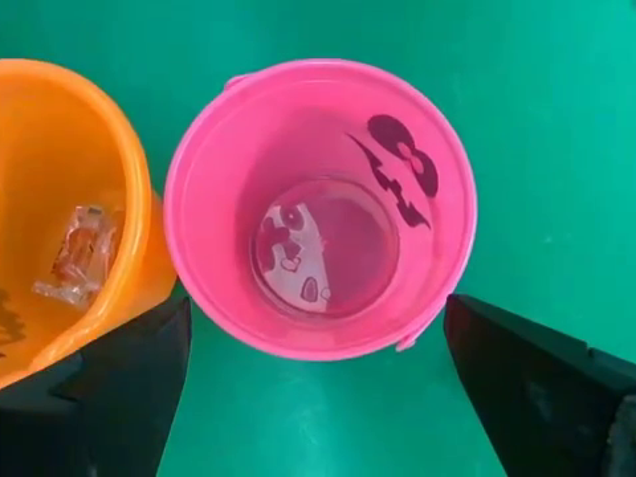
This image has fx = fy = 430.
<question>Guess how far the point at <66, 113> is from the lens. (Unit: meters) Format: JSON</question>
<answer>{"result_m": 0.227}</answer>
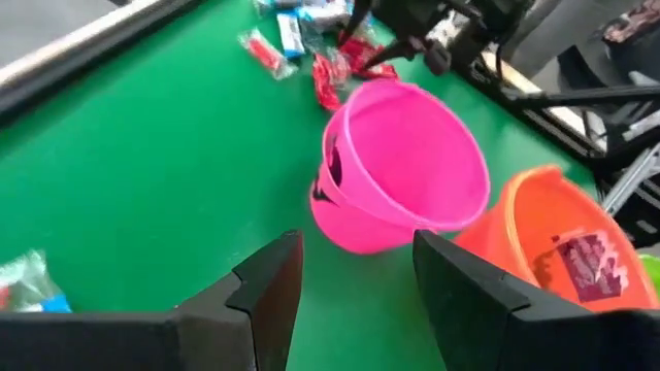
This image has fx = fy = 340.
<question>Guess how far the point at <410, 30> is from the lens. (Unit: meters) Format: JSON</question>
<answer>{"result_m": 0.342}</answer>
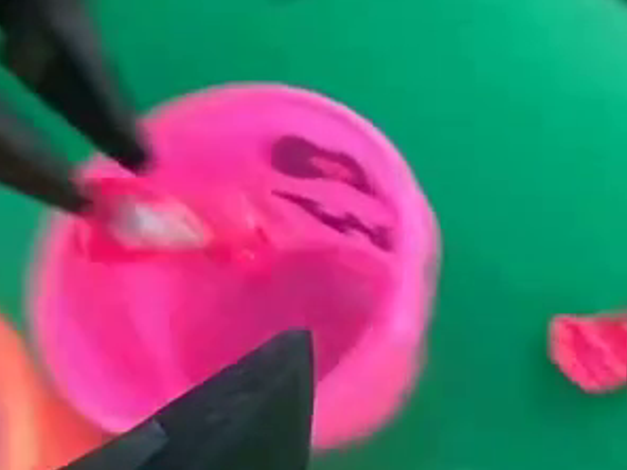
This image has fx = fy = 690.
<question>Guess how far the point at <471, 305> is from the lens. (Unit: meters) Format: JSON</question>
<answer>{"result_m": 0.343}</answer>
